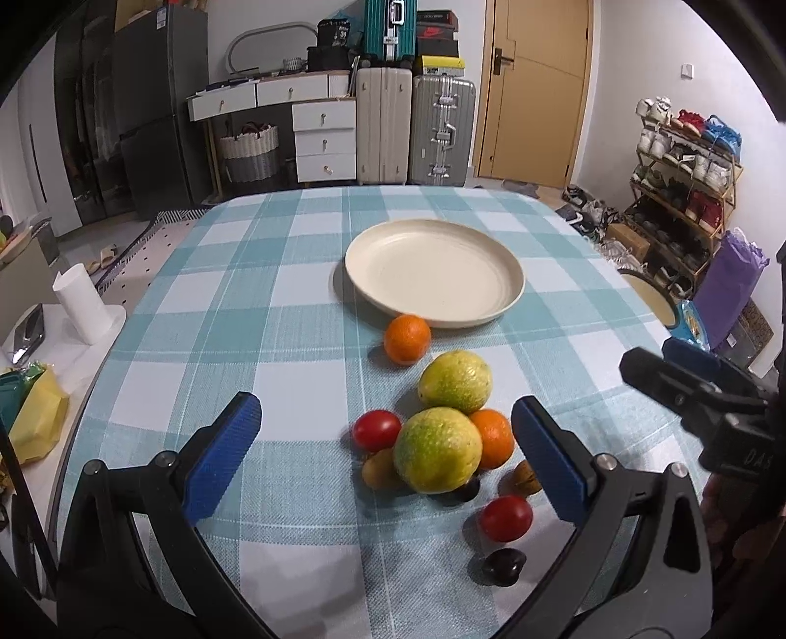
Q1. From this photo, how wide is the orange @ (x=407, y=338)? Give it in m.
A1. Around 0.042 metres across.

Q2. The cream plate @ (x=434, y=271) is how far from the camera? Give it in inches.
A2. Roughly 15.9 inches.

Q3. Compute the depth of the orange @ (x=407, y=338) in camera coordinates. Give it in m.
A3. It's about 0.268 metres away.

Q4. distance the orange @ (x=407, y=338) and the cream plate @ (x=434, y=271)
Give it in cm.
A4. ~16.4 centimetres

